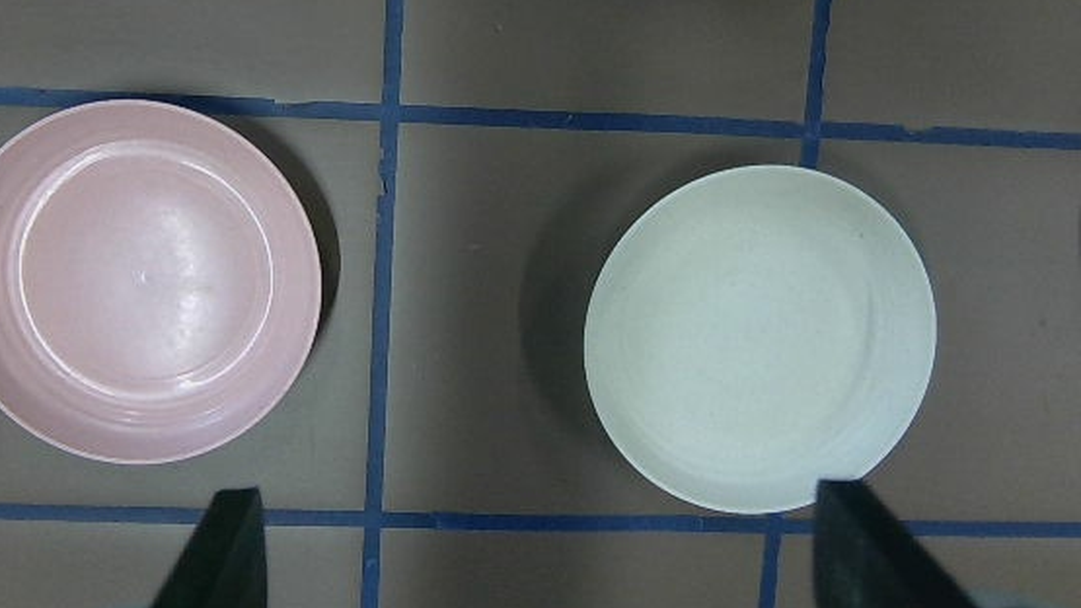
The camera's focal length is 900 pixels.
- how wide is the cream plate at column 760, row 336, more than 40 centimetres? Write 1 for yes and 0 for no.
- 0
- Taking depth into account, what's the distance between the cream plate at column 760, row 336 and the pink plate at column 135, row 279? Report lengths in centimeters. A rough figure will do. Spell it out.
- thirty-six centimetres
